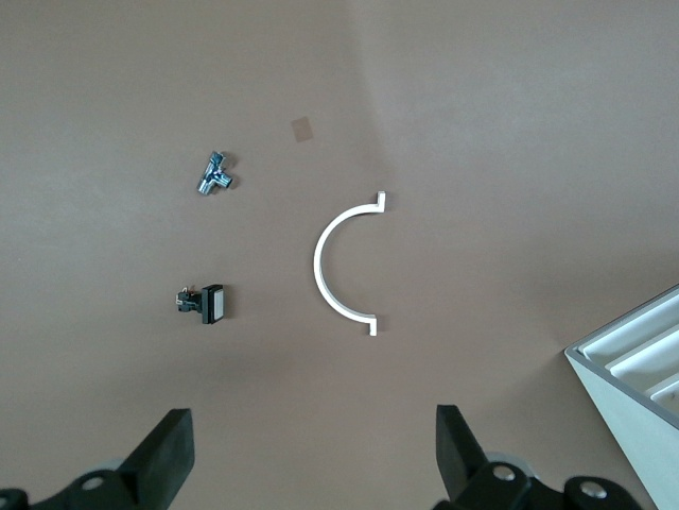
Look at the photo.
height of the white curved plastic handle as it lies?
About 2.1 centimetres
